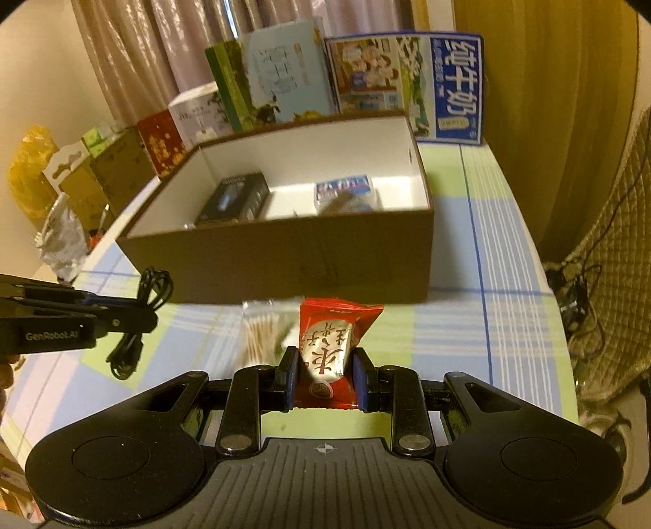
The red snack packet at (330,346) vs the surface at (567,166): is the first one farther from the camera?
No

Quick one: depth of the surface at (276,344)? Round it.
29 centimeters

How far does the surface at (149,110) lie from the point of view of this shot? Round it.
145 centimeters

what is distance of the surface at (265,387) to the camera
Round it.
9 centimeters

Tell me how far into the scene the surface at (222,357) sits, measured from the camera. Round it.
31 centimeters

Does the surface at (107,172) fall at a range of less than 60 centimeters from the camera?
No

